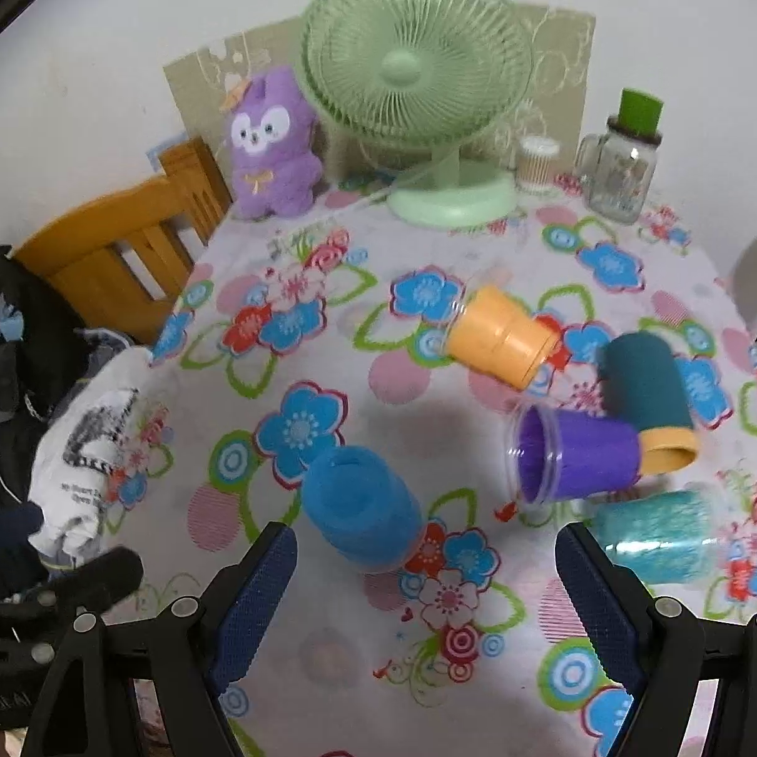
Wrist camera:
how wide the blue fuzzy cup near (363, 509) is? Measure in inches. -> roughly 2.1 inches
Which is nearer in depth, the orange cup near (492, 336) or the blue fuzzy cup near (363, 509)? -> the blue fuzzy cup
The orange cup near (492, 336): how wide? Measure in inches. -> roughly 2.9 inches
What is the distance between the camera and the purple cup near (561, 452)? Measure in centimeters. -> roughly 21.4 centimeters
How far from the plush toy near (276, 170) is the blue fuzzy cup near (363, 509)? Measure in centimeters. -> roughly 45.7 centimeters
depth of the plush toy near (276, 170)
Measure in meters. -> roughly 0.397 meters
